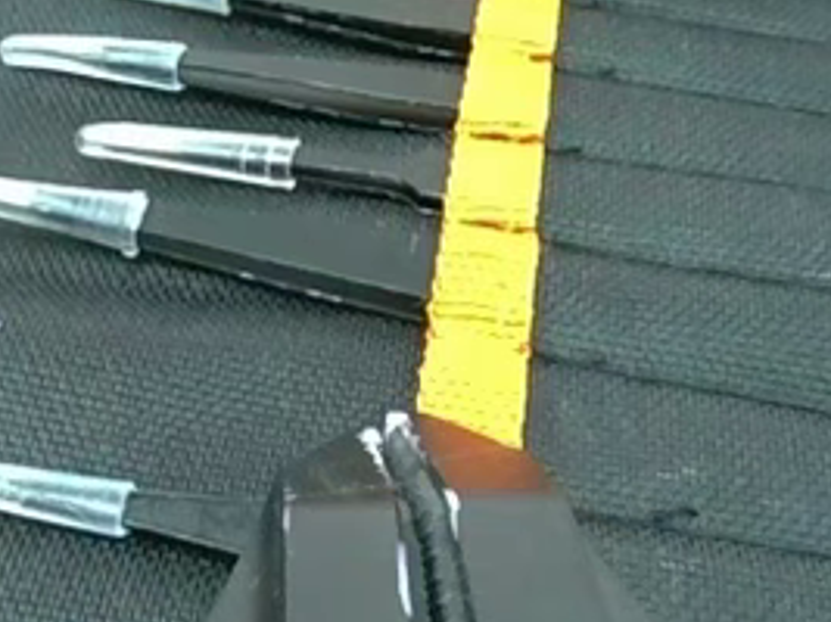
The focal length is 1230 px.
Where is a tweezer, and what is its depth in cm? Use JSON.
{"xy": [412, 94], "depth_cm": 14.5}
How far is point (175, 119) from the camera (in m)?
0.148
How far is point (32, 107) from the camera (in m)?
0.151
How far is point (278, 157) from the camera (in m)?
0.140
